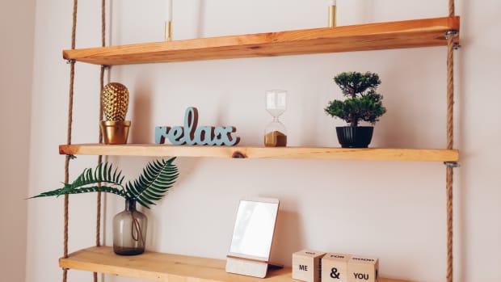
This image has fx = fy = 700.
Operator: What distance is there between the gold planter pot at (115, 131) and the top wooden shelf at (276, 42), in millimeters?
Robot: 488mm
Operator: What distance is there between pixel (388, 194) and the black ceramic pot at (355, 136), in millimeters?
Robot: 188mm
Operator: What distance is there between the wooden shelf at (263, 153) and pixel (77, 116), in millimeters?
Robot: 635mm
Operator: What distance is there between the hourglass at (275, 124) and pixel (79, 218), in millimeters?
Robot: 668mm
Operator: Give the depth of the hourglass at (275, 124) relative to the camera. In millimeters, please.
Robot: 1598mm
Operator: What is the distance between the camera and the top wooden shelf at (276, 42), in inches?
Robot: 60.8in
